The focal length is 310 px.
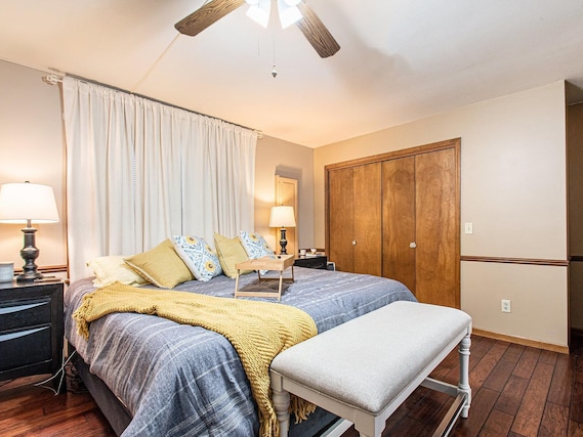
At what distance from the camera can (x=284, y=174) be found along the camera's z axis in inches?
168

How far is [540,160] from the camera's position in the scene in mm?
2683

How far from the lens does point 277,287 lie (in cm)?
202

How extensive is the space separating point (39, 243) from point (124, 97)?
1.38 m

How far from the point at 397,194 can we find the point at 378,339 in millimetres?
2671

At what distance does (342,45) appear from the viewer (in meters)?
2.07

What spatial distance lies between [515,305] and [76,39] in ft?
13.5

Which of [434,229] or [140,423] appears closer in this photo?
[140,423]

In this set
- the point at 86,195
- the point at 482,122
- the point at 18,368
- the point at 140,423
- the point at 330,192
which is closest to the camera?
the point at 140,423

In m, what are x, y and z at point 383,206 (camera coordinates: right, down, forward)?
(1.16, -0.15, 3.81)

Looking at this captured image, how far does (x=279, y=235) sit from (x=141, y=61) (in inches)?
96.5

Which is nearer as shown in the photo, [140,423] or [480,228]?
[140,423]

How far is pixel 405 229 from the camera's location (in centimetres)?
358

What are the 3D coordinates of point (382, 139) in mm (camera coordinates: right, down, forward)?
(1160, -999, 3841)

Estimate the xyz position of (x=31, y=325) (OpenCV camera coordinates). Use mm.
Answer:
(-1645, 682, 1995)

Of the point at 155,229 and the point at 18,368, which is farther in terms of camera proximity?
the point at 155,229

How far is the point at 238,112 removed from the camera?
325 cm

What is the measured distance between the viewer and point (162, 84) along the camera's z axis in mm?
2649

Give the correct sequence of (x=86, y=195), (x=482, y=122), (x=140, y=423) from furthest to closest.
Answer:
1. (x=482, y=122)
2. (x=86, y=195)
3. (x=140, y=423)

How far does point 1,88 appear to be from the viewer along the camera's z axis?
2296mm

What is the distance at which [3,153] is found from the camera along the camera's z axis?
229 centimetres

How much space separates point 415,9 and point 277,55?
94cm

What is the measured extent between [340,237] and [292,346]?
123 inches
